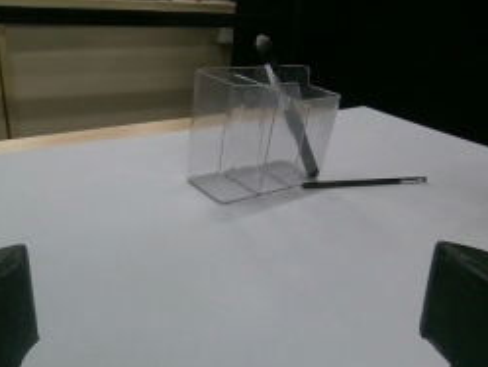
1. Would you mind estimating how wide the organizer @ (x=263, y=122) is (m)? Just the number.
0.131
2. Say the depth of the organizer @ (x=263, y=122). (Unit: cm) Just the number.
34.2
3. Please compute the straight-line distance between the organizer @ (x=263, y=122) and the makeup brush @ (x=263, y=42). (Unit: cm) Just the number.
8.8
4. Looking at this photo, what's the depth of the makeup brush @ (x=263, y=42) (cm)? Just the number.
37.7
